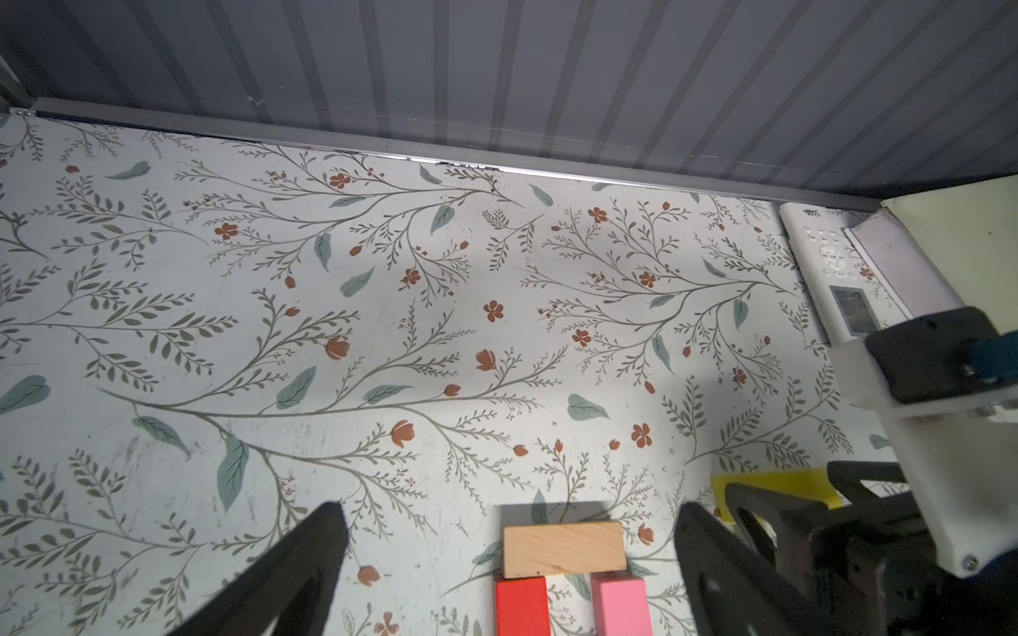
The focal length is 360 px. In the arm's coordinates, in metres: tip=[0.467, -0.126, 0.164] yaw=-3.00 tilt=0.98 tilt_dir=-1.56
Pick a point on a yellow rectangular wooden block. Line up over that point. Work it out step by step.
Yellow rectangular wooden block: pixel (567, 548)
Going straight down, the gripper lands at: (464, 521)
Offset right in the picture ~ 0.062 m
Offset up in the picture ~ -0.014 m
Picture right, in the arm's axes = (cos(yaw), sin(yaw)) = (cos(-3.00), sin(-3.00)) = (-0.990, -0.141)
Picture up, in the arm's axes = (-sin(yaw), cos(yaw)) = (0.141, -0.990)
Move = offset right * picture right + offset up * picture up = 0.062 * (-0.990, -0.141) + (-0.014) * (0.141, -0.990) = (-0.063, 0.005) m
New position = tip + move = (0.467, -0.126) + (-0.063, 0.005) = (0.404, -0.121) m
Length of the move = sqrt((-0.063)**2 + 0.005**2) = 0.063 m
Lined up to begin with (within 0.02 m)? 0.063 >= 0.02, so no
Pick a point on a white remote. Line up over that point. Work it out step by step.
White remote: pixel (853, 303)
Going straight down, the gripper lands at: (464, 521)
Offset right in the picture ~ 0.354 m
Offset up in the picture ~ 0.167 m
Picture right, in the arm's axes = (cos(yaw), sin(yaw)) = (cos(-3.00), sin(-3.00)) = (-0.990, -0.141)
Picture up, in the arm's axes = (-sin(yaw), cos(yaw)) = (0.141, -0.990)
Move = offset right * picture right + offset up * picture up = 0.354 * (-0.990, -0.141) + 0.167 * (0.141, -0.990) = (-0.327, -0.215) m
New position = tip + move = (0.467, -0.126) + (-0.327, -0.215) = (0.140, -0.341) m
Length of the move = sqrt((-0.327)**2 + (-0.215)**2) = 0.391 m
Lined up to begin with (within 0.02 m)? 0.391 >= 0.02, so no
